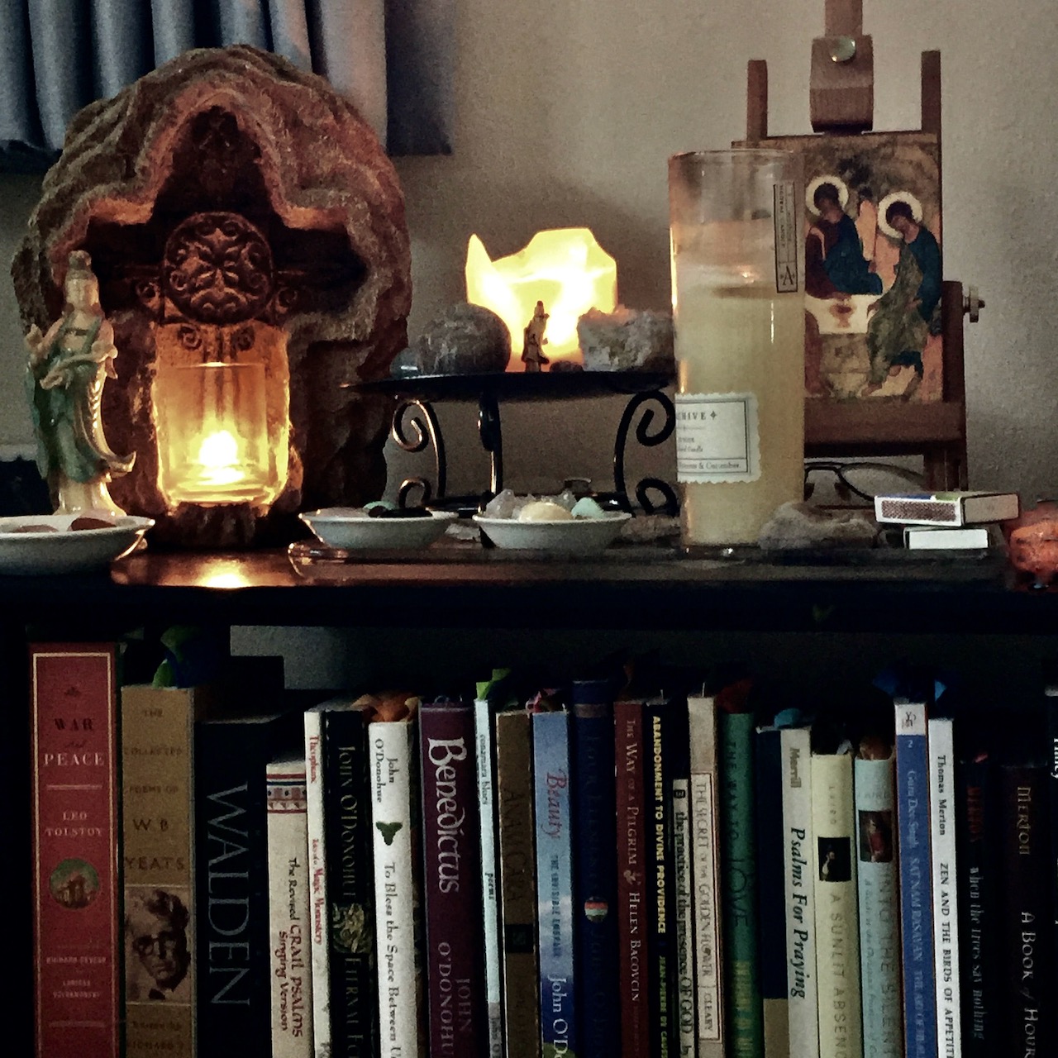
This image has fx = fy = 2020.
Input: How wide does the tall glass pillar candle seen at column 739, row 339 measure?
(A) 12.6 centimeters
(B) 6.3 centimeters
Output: B
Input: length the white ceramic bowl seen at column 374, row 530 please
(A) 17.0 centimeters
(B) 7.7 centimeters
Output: B
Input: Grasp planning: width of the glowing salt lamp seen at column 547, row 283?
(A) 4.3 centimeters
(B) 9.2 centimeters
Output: B
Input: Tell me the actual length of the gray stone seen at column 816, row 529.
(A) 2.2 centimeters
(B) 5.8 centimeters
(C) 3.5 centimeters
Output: B
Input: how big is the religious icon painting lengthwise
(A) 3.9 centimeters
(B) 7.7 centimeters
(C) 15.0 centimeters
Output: C
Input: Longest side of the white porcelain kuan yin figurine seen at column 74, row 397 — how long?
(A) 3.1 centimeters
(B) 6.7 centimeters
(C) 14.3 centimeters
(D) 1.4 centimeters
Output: C
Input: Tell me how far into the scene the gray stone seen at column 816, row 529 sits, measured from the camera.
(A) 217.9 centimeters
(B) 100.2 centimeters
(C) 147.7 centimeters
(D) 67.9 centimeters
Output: B
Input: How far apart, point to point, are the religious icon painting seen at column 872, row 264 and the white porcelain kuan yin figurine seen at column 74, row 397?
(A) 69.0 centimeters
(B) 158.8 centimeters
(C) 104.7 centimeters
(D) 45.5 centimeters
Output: D
